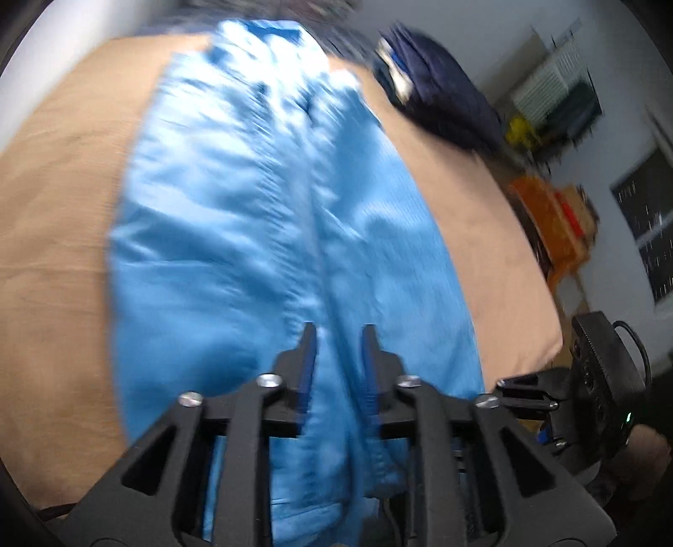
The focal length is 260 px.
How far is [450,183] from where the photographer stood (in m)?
0.419

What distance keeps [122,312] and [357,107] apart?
0.353m

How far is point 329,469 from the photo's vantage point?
0.141m

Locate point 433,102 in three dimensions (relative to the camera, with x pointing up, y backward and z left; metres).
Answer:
(0.304, -0.381, -0.182)

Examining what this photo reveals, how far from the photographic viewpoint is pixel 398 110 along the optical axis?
19.21 inches

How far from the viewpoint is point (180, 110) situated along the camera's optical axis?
20.8cm

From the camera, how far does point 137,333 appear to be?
133 mm

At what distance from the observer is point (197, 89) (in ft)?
0.764

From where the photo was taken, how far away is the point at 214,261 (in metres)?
0.169

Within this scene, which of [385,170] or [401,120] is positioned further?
[401,120]

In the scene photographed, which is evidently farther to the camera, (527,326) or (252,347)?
(527,326)

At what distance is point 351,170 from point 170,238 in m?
0.203

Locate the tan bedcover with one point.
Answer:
[63,218]

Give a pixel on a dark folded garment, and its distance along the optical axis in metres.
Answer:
(441, 101), 0.378 metres

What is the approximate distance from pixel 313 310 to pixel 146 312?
0.403 feet

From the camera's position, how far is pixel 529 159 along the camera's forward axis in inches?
84.07

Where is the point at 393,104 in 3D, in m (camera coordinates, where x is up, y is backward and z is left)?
(0.368, -0.493, -0.134)

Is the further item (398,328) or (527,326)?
(527,326)

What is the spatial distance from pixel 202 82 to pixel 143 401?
1.155ft
